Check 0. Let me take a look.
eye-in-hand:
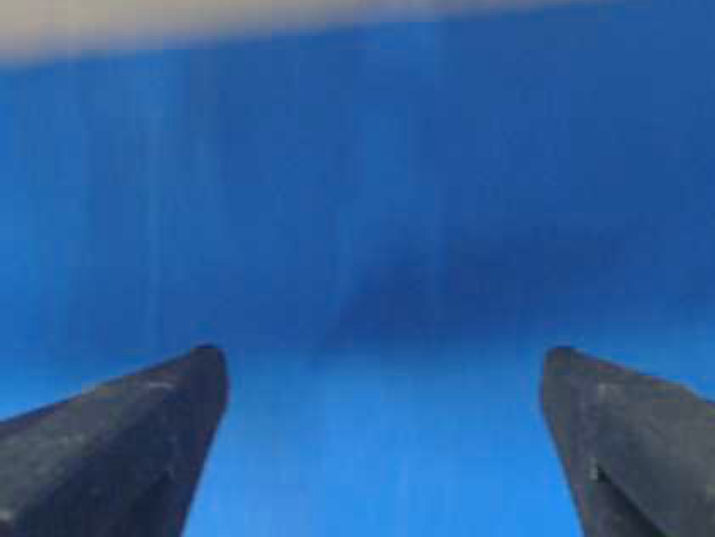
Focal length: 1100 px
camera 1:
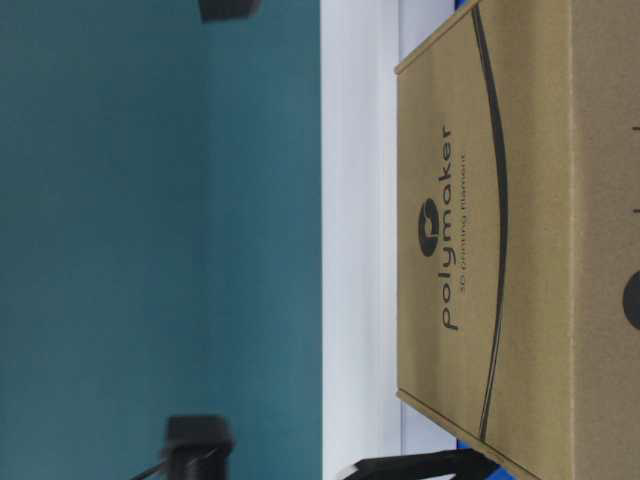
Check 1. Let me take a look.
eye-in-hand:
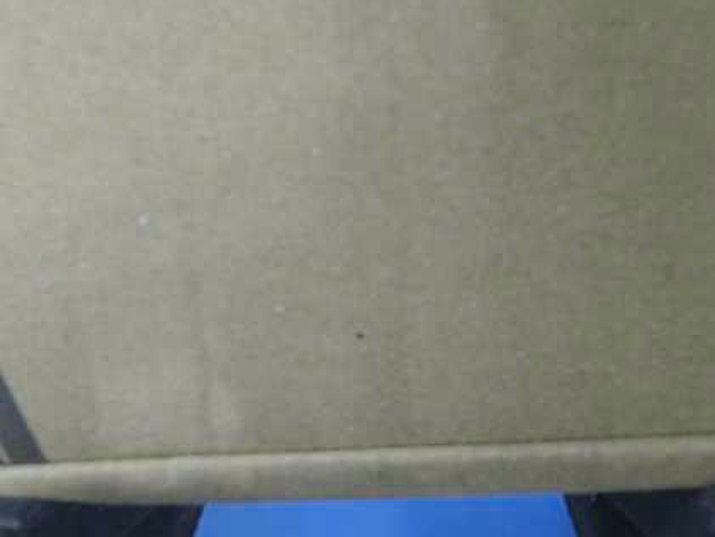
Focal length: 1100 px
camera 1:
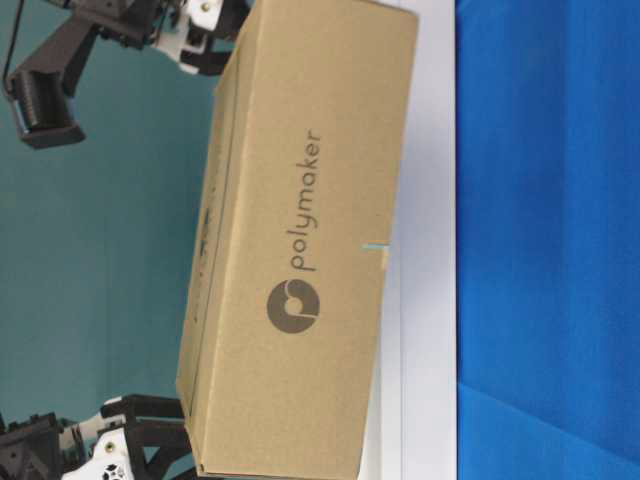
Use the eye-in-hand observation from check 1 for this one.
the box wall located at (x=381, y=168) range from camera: 9 centimetres.
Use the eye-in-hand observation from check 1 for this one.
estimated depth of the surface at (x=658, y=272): 9 centimetres.
